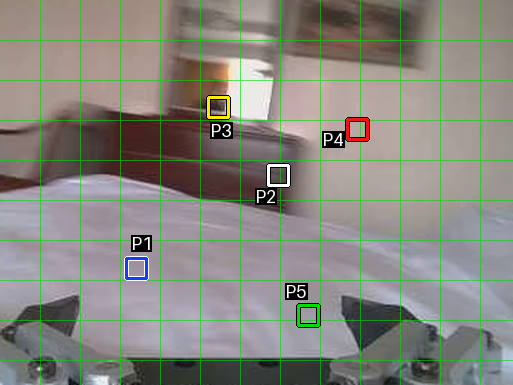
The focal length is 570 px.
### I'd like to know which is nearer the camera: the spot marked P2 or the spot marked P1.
The spot marked P1.

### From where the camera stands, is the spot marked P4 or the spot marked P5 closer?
The spot marked P5.

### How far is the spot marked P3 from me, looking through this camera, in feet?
Around 12.0 ft.

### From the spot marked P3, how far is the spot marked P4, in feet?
Around 2.9 ft.

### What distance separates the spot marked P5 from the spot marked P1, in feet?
Around 0.8 ft.

